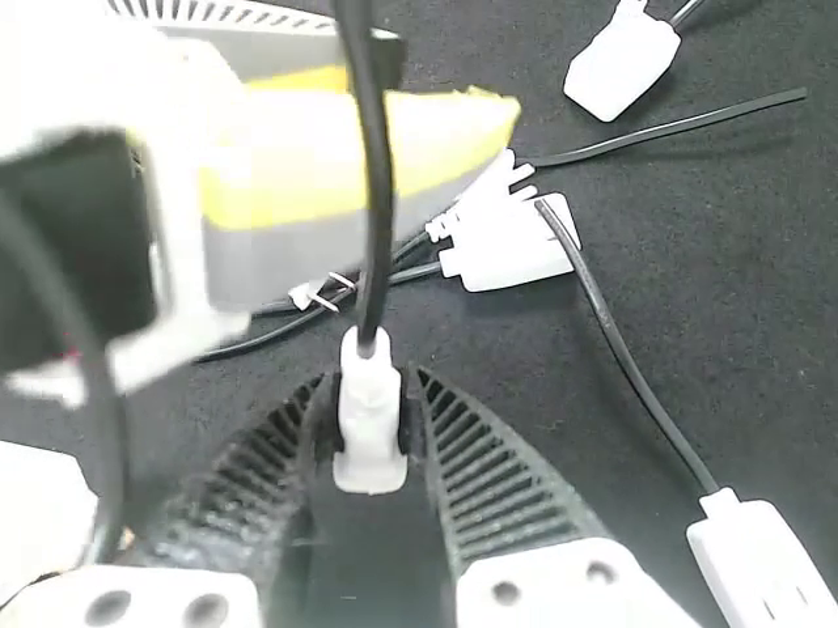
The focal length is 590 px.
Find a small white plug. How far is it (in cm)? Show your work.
Pixel: (371, 467)
Edges: (338, 410), (398, 410)
Apparent size = 398 - 338 = 60 px
Actual size ~ 1.3 cm
Depth = focal length * actual size / apparent size = 590 * 1.3 / 60 = 12.8 cm
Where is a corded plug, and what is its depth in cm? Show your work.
Pixel: (633, 51)
Edges: (593, 38), (652, 84)
Apparent size = sqrt((652 - 593)**2 + (84 - 38)**2) = 75 px
Actual size ~ 3.4 cm
Depth = focal length * actual size / apparent size = 590 * 3.4 / 75 = 26.7 cm
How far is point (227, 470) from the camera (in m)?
0.10
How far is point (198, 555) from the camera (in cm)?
8.0
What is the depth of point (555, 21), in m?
0.31
